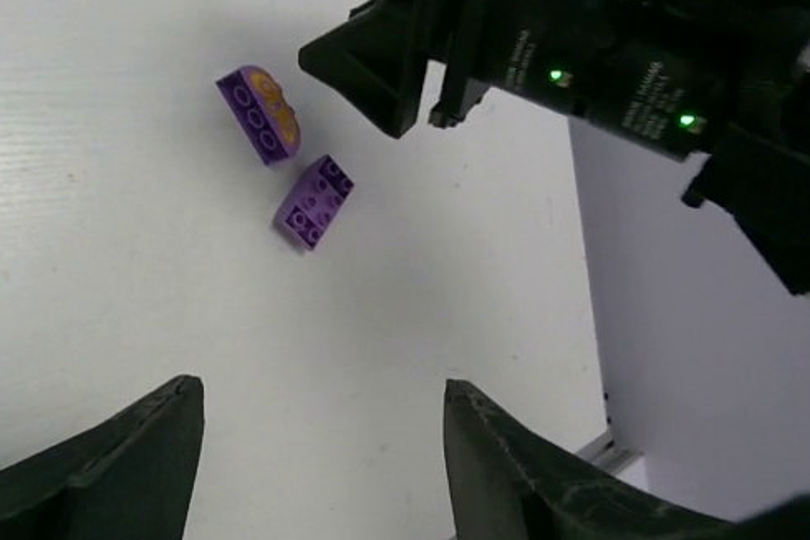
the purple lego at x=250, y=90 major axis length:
6.1 cm
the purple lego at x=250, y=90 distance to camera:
40.5 cm
